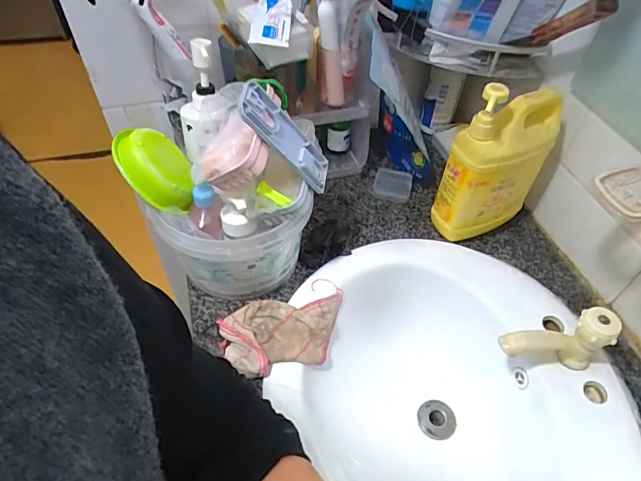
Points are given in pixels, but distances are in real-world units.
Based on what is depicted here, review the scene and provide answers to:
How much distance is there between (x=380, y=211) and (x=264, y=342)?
32.7 cm

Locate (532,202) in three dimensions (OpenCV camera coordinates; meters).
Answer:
(0.361, -0.065, 0.764)

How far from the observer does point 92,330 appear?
7.67 inches

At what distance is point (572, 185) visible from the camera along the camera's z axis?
0.717 m

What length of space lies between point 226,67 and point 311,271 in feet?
1.196

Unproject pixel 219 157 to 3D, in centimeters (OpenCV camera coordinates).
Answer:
(-11.1, -9.2, 49.2)

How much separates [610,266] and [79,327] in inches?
27.12

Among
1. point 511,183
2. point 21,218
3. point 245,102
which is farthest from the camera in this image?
point 511,183

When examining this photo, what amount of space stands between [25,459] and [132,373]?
54 millimetres

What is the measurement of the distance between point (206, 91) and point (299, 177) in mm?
166

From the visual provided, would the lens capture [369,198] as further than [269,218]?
Yes

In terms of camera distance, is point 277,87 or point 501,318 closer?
point 277,87

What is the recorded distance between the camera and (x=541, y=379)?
60.7 centimetres

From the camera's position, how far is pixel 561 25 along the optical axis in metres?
0.549

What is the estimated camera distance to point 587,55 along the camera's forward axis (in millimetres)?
579

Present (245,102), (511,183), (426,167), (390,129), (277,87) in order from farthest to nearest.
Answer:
1. (390,129)
2. (426,167)
3. (511,183)
4. (277,87)
5. (245,102)

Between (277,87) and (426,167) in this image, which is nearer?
(277,87)

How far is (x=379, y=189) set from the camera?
2.709 ft

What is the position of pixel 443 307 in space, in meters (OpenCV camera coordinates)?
(0.186, 0.102, 0.678)

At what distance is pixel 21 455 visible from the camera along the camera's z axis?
16.3 centimetres

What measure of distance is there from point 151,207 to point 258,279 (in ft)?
0.552

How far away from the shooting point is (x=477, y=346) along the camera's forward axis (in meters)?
0.671

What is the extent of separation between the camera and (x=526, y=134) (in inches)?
23.65
